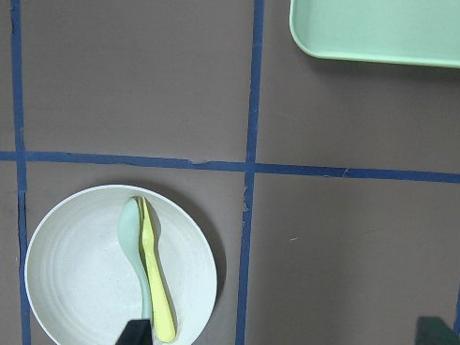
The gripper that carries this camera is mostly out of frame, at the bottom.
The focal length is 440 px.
How far is the plate at (84, 294) beyond where the jaws currently end, along the gripper axis? I need it in centimeters. Leave out the unit.
30.6

Tell me how far into the scene the pale mint-green spoon sits, measured from the camera. I need it in centimeters. Leave out the unit.
45.1

Left/right offset of the plate at (84, 294) with respect to the end effector? I need it in centimeters. Leave out the unit. Positive means right.
-20.3

How much left-right adjustment before the fingers are lined up with the pale mint-green spoon? I need it in centimeters. Leave out the unit. Count right as positive.
-14.3

